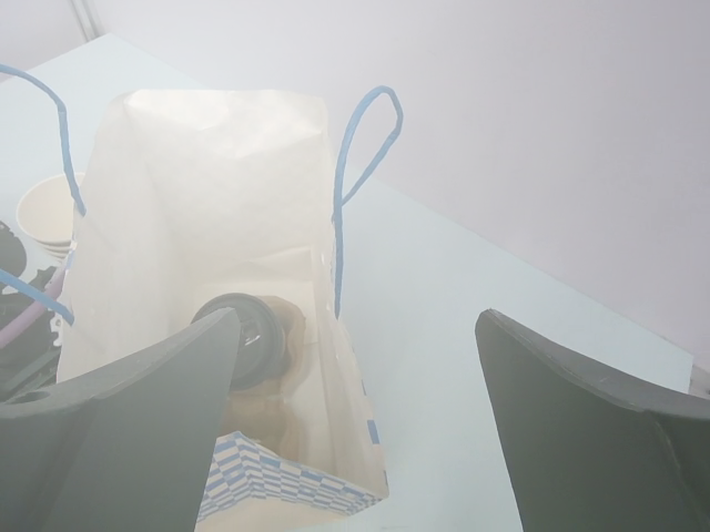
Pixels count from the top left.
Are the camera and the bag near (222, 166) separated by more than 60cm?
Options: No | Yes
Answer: No
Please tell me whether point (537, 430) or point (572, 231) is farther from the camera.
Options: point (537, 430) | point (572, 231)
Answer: point (572, 231)
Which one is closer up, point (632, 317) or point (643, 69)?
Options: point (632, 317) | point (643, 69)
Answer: point (643, 69)
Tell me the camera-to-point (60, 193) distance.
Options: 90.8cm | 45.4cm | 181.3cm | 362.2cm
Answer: 45.4cm
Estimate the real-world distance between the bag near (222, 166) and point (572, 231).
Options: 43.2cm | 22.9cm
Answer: 43.2cm
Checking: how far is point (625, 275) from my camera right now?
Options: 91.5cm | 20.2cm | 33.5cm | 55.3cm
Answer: 55.3cm
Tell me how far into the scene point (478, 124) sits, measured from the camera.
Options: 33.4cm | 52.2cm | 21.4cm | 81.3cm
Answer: 52.2cm
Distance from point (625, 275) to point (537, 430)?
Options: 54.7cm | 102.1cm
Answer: 54.7cm
